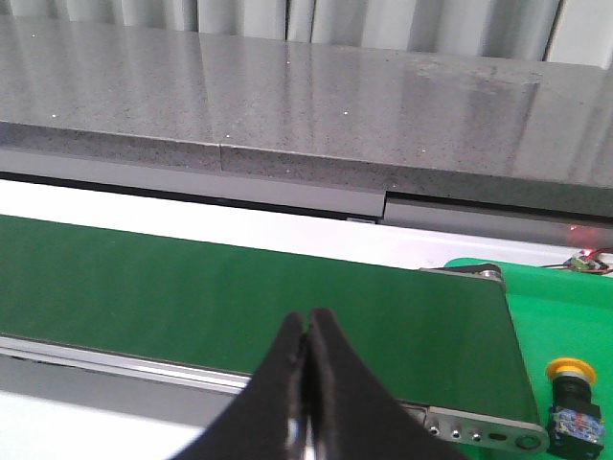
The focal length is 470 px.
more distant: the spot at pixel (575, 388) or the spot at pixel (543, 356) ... the spot at pixel (543, 356)
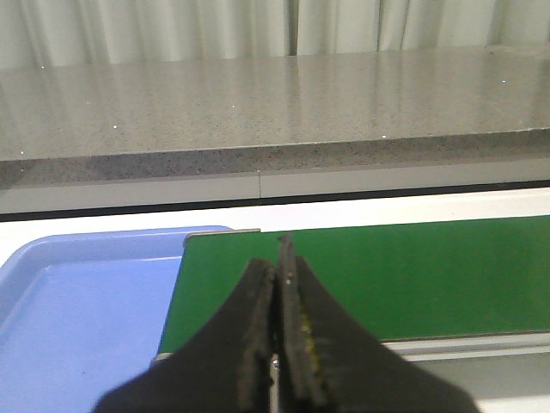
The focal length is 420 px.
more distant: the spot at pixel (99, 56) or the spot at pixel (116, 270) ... the spot at pixel (99, 56)
